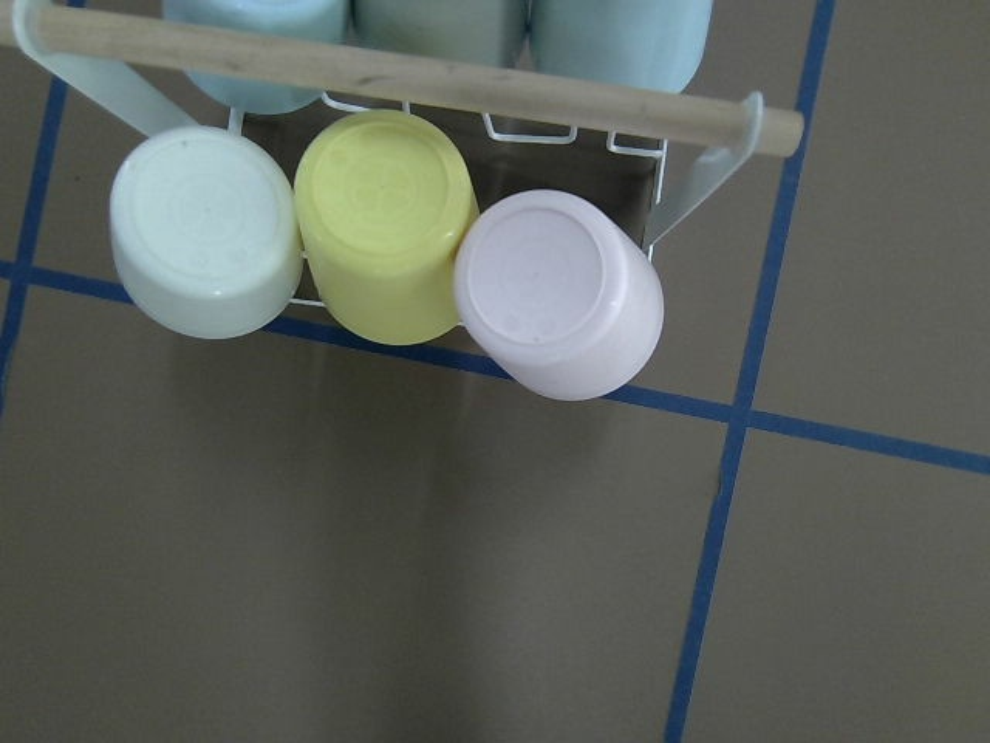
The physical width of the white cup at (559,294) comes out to 6 cm.
